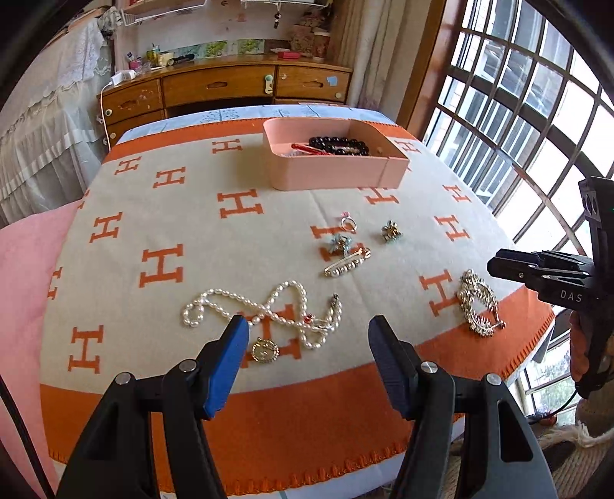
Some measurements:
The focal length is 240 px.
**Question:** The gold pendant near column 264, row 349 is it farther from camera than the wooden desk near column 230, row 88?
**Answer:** no

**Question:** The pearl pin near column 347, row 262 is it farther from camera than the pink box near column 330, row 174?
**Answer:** no

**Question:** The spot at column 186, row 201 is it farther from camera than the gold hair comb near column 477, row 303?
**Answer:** yes

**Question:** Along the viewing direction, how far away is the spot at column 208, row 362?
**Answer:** roughly 0.076m

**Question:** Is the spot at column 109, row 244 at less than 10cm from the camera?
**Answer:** no

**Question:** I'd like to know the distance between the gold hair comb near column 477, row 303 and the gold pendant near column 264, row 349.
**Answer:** roughly 0.225m

